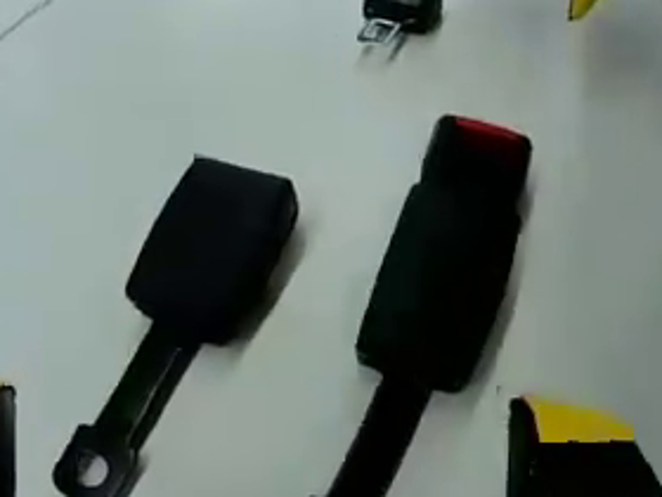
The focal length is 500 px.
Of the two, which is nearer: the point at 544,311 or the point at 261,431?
the point at 261,431

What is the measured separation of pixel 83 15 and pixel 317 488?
0.404 m

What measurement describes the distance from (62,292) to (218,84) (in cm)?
16.4

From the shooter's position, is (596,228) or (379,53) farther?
(379,53)

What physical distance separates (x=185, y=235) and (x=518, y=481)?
156 mm

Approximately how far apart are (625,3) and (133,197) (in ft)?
1.462

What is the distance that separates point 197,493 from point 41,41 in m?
0.369

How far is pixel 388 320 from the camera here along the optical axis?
184 millimetres

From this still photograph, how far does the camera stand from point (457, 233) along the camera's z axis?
0.643 ft

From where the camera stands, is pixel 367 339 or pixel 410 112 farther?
pixel 410 112

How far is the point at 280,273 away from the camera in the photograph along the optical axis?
0.226 meters

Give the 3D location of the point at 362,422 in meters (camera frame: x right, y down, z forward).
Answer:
(0.014, 0.068, 0.188)

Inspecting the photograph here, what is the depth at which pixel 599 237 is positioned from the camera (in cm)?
23.3

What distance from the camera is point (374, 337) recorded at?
185mm

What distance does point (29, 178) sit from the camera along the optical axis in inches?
10.11

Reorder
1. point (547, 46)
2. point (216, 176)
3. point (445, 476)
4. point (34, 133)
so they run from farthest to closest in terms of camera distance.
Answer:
point (547, 46) → point (34, 133) → point (216, 176) → point (445, 476)

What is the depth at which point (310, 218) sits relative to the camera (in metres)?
0.242

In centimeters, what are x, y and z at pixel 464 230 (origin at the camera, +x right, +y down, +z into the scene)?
(5.3, -0.6, 19.6)

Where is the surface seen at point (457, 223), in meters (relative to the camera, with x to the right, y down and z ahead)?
(0.051, -0.009, 0.198)

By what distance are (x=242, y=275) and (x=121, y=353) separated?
0.212 feet

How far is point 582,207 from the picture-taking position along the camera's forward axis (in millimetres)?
243

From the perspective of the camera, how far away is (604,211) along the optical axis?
9.52 inches

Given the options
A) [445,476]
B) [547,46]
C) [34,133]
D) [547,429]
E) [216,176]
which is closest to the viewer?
[547,429]
